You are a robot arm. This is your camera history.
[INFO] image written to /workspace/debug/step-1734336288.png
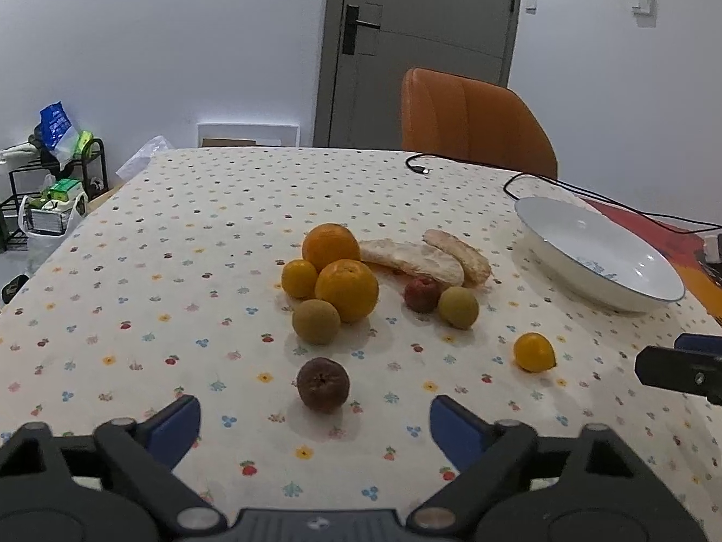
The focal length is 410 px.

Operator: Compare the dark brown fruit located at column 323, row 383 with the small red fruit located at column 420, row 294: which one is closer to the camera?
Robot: From the camera's viewpoint, the closer of the dark brown fruit located at column 323, row 383 and the small red fruit located at column 420, row 294 is the dark brown fruit.
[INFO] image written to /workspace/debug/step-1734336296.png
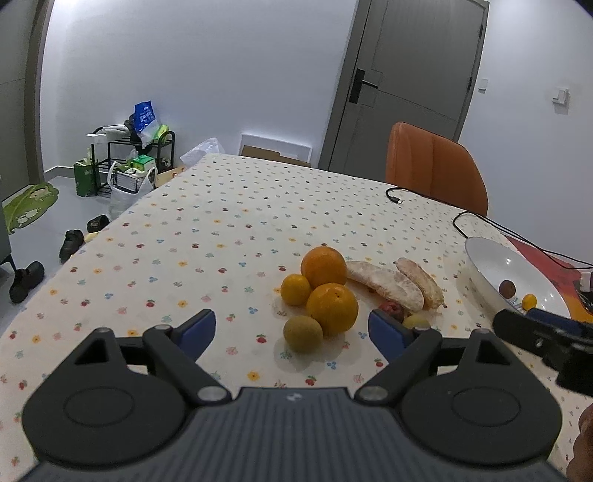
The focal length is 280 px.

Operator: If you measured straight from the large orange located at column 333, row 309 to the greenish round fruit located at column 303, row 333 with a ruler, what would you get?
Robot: The real-world distance between the large orange located at column 333, row 309 and the greenish round fruit located at column 303, row 333 is approximately 1.1 in.
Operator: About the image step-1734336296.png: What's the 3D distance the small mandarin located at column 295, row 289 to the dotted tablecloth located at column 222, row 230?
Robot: Going straight from the small mandarin located at column 295, row 289 to the dotted tablecloth located at column 222, row 230 covers 5.1 in.
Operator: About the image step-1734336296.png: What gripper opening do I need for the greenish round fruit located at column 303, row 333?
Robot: The width across the greenish round fruit located at column 303, row 333 works out to 1.1 in.
